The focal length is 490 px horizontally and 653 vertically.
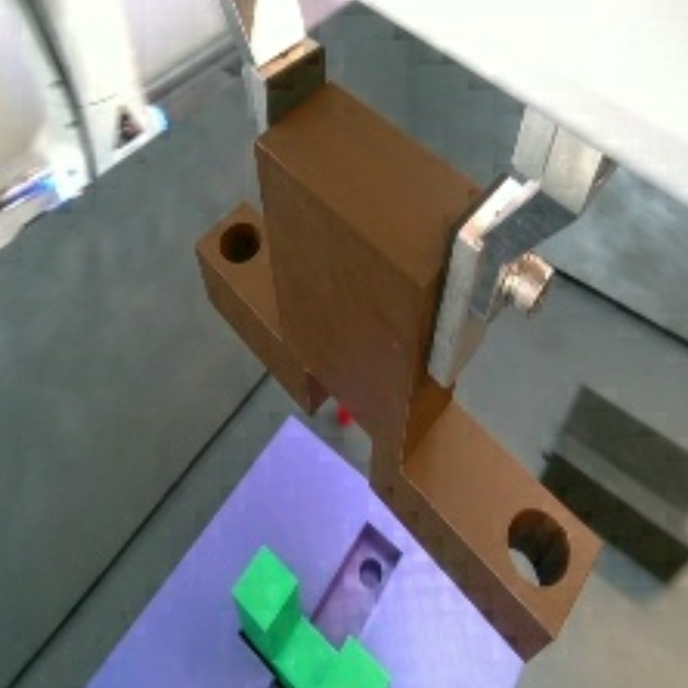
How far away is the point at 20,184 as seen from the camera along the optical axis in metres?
0.617

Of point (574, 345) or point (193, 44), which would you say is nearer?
point (574, 345)

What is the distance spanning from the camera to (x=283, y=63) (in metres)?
0.147

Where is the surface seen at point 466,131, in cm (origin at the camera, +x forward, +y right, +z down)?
(66.0, 16.4, -21.4)

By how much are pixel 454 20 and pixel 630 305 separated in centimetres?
59.0

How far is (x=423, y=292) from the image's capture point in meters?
0.121

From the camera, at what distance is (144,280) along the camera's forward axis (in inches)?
17.27

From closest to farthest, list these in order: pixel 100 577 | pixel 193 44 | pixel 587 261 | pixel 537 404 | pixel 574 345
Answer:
1. pixel 100 577
2. pixel 537 404
3. pixel 574 345
4. pixel 587 261
5. pixel 193 44

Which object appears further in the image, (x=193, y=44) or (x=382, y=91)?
(x=193, y=44)

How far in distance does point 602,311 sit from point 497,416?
0.190 m

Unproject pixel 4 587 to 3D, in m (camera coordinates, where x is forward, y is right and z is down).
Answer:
(0.360, -0.261, 0.140)

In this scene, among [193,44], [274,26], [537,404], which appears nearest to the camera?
[274,26]

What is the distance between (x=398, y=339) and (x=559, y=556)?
94 mm

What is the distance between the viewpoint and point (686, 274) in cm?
54.9

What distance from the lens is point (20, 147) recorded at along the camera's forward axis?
31.34 inches

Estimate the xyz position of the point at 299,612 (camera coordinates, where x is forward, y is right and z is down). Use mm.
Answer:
(322, -30, 136)

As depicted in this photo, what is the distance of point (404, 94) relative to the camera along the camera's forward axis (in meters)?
0.681

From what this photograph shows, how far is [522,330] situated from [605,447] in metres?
0.138

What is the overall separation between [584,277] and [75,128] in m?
0.614

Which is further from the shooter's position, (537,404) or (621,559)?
(537,404)

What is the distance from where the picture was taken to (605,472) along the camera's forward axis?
18.01 inches

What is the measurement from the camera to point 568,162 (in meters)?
0.095

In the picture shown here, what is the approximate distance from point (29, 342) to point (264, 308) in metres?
0.265
